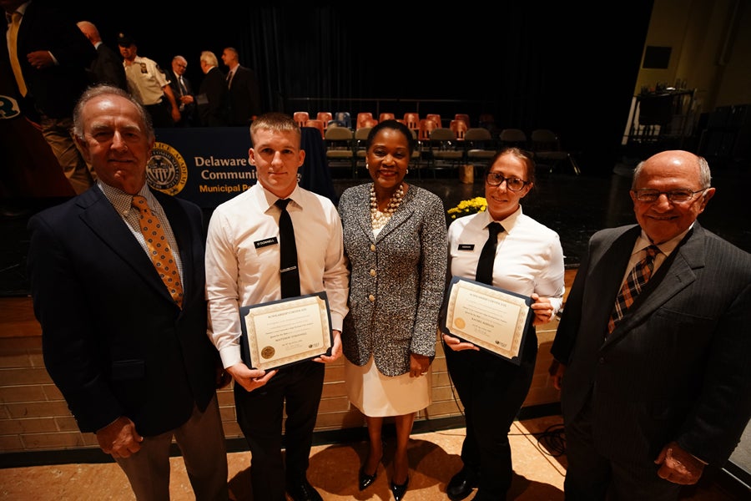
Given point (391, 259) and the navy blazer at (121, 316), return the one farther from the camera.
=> point (391, 259)
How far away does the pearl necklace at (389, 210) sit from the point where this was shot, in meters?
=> 1.34
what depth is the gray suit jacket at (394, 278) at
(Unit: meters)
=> 1.33
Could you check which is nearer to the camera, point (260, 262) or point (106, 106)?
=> point (106, 106)
